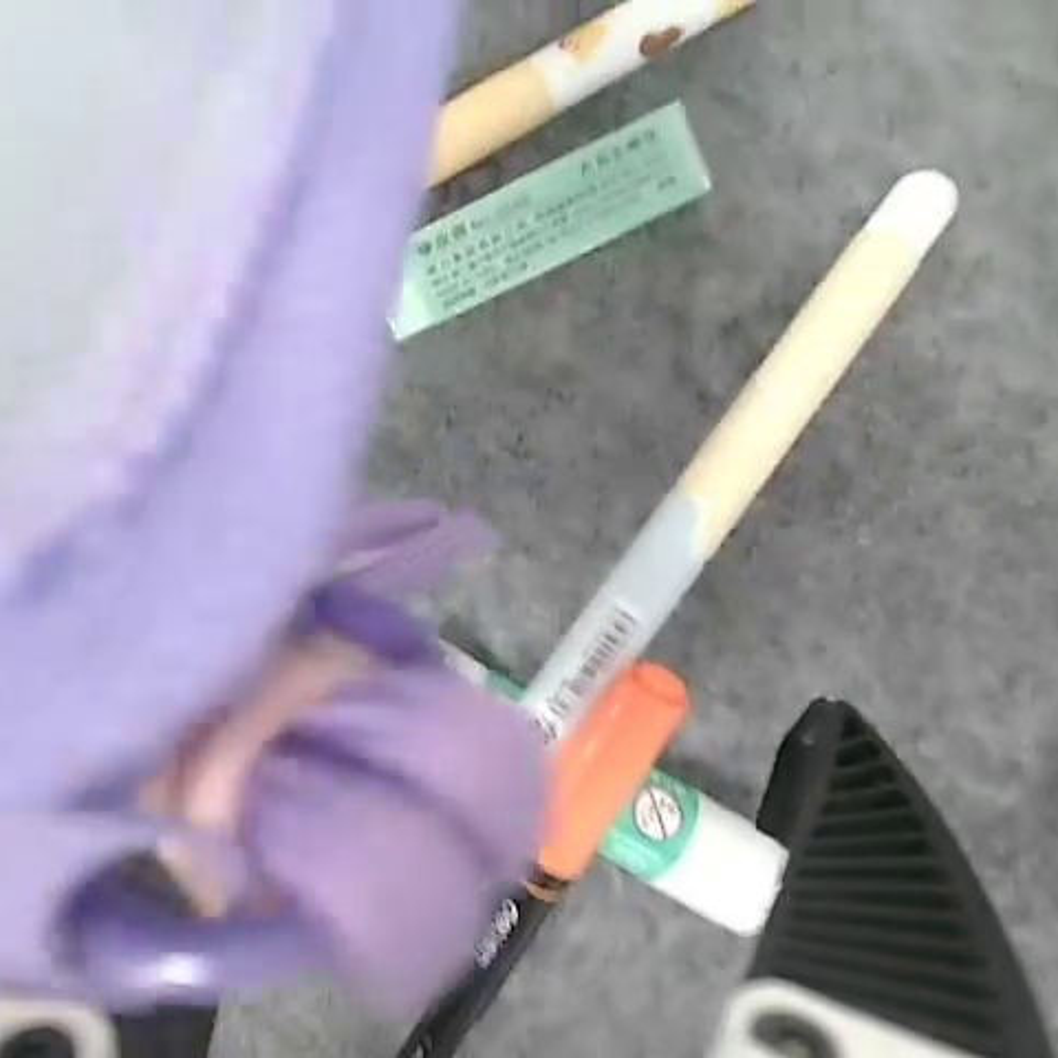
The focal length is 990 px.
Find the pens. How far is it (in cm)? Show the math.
Location: (765, 419)
Edge pixels: (712, 427), (773, 471)
Apparent size = √((773 - 712)² + (471 - 427)²) = 75 px
Physical size ≈ 1.3 cm
Depth = focal length · physical size / apparent size = 990 · 1.3 / 75 = 17.2 cm
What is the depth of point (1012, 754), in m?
0.196
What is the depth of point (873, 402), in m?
0.188
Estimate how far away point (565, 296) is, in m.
0.187
